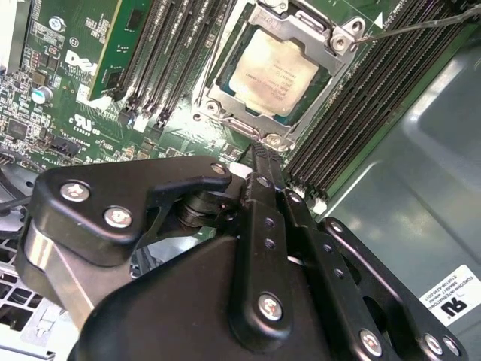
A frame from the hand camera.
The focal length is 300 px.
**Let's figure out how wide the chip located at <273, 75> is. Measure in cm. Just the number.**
4

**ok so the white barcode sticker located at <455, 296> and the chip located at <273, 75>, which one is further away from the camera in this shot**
chip

